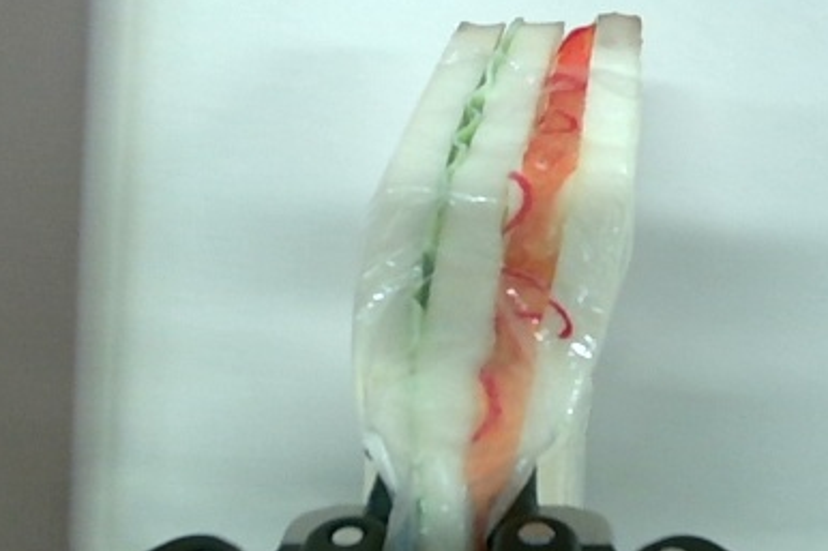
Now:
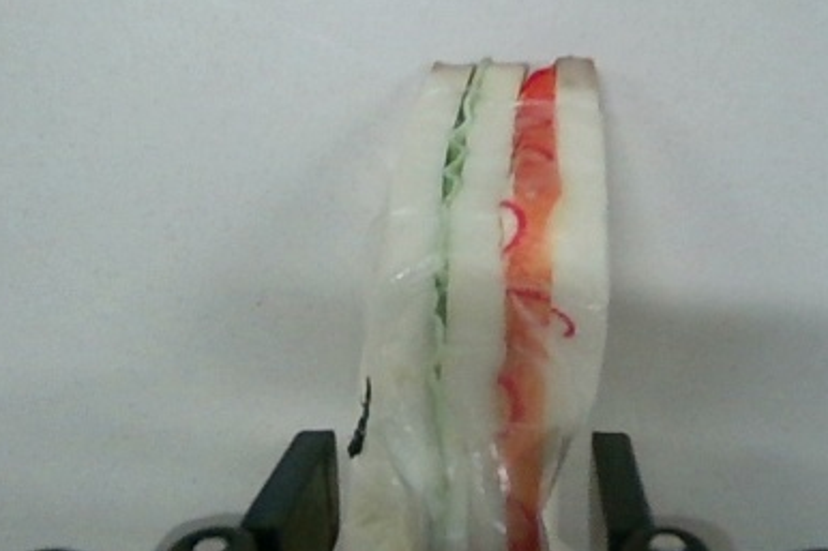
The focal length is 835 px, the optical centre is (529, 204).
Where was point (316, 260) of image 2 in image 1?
hidden
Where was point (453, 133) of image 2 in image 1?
moved
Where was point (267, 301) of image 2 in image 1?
hidden
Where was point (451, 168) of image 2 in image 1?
moved
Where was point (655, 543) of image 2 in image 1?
on the gripper
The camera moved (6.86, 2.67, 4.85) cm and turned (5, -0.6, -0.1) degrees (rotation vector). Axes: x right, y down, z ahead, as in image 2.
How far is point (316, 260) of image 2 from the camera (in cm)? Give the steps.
Match in image 1: hidden, so can't triangulate
Depth by eye ≈ 23.0 cm
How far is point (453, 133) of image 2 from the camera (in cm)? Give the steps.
Match in image 1: it moved, so can't triangulate
Depth by eye ≈ 18.4 cm
